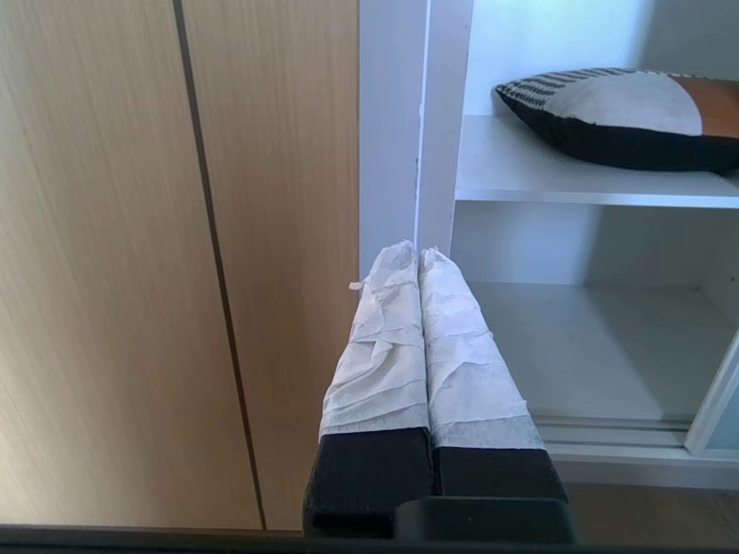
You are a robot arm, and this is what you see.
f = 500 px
So is pixel (x=219, y=270) further from the camera than 200 cm, would you say? (yes/no)
No
Work out how far pixel (x=732, y=24) is from the camera's viewpoint. Use cm.
103.2 cm
How far off is pixel (x=268, y=77) from pixel (x=219, y=270) in cm?
25.8 cm
Which lies at a shorter distance from the camera: pixel (x=336, y=238) or pixel (x=157, y=400)?
Pixel (x=336, y=238)
Find the distance between pixel (x=145, y=96) and the camera. Use cm.
57.5 cm
Quick sanity check: pixel (x=160, y=198) more than 100 cm out from the camera? (yes/no)
No
Straight-line distance, pixel (x=732, y=24) to pixel (x=157, y=400) in cm?
132.4 cm
how far is pixel (x=160, y=198) from pixel (x=145, y=96) in real life
Use cm.
12.3 cm
